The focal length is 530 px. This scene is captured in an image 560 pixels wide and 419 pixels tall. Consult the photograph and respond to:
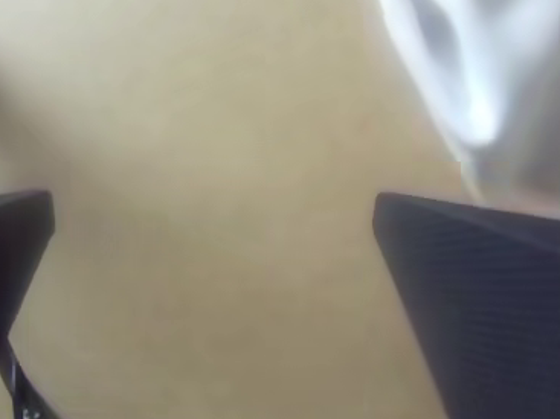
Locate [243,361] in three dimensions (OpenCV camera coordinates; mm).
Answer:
(-12, 57, 188)

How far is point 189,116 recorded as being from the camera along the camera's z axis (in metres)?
0.178

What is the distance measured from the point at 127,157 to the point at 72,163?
26mm

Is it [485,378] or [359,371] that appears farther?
[359,371]

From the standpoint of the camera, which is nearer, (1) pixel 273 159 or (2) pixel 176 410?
(1) pixel 273 159

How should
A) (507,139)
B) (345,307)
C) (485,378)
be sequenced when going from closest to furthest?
(485,378), (507,139), (345,307)

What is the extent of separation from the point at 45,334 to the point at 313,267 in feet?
0.403

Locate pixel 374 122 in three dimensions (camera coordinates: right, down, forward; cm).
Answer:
(3.0, -2.7, 16.3)

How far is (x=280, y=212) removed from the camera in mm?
176

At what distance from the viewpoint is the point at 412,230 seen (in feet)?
0.331

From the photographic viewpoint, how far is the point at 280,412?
0.188m

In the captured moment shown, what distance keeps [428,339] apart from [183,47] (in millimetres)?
128

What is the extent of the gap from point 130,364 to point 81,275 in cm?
4.2

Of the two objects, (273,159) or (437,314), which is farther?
(273,159)

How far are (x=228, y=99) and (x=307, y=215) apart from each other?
4.7cm

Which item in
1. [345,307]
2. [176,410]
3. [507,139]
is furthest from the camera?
[176,410]

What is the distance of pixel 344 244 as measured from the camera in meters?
0.172

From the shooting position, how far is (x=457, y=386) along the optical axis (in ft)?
0.291

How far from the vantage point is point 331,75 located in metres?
0.164

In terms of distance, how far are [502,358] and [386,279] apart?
0.316ft

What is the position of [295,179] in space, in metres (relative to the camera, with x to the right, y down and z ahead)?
(0.005, -0.010, 0.172)

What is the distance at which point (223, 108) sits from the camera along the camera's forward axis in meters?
0.174

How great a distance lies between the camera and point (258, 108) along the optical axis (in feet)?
0.562
